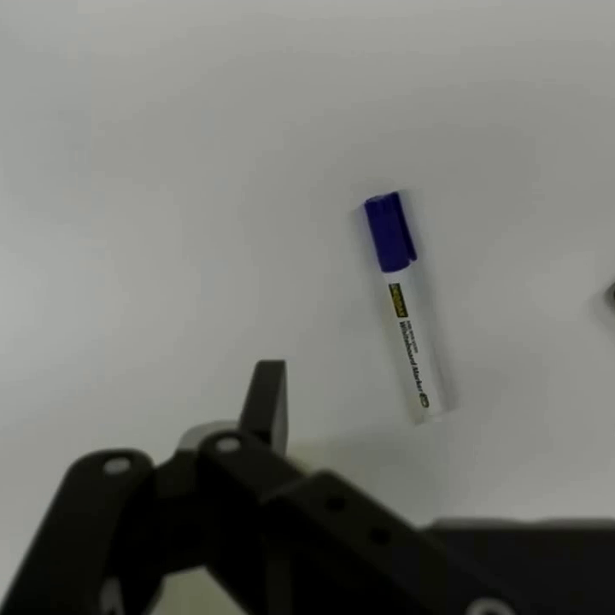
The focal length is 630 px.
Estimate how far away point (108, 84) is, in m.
0.297
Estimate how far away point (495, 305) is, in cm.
34.4
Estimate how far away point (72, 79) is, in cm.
29.6
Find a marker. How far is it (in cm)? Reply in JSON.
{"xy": [395, 253], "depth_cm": 31.7}
